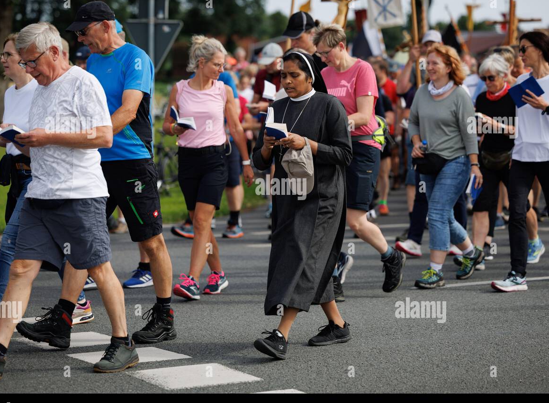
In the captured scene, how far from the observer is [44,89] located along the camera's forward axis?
10078 mm

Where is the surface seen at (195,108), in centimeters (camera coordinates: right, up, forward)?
(-71, 84, 1582)

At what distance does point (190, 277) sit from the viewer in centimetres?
1476

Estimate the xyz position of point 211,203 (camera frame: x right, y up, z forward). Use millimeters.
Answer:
(-540, -14, 15151)

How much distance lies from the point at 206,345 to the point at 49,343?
1.07 metres

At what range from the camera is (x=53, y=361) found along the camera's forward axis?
1070 cm

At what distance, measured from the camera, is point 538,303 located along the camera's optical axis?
14.3 meters

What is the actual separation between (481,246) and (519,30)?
42980 mm

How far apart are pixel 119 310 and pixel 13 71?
368 cm

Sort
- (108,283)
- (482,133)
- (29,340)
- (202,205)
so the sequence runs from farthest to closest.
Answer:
(482,133) → (202,205) → (29,340) → (108,283)

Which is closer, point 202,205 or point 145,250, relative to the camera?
point 145,250

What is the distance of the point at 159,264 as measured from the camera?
11.9 metres

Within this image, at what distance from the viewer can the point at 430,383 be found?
9641 millimetres

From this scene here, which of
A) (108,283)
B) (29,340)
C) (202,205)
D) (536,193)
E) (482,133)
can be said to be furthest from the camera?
(536,193)

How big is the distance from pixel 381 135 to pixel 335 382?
5.80m

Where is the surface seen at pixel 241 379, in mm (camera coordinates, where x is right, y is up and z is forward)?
(-186, -1000, 9824)

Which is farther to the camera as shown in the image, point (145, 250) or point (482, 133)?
point (482, 133)

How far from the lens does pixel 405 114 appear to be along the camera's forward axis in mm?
27499

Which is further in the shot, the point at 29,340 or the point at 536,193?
the point at 536,193

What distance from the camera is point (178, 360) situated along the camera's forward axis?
10724mm

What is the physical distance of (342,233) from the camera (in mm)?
11552

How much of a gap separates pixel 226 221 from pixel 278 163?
15631 mm

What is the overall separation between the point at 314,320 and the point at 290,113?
2.31m
